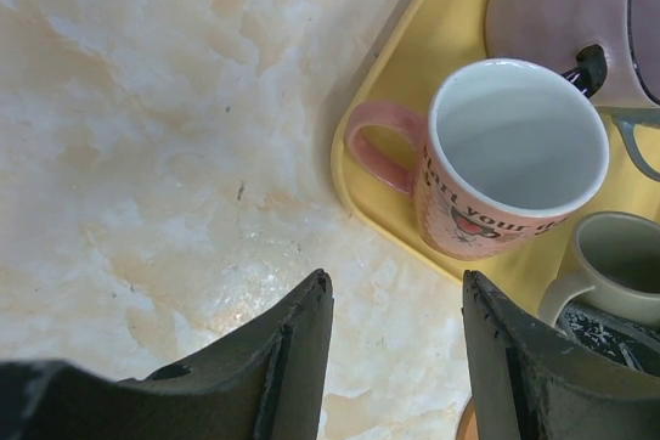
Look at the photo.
1. Hey, quick question: would the pink cup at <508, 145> be narrow enough for the gripper if the fingers open to 8 inches?
[A] No
[B] Yes
[B] Yes
2. For moving the pink cup to the yellow tray at <435, 39>, state the direction in the image: up or down.
[A] down
[B] up
[B] up
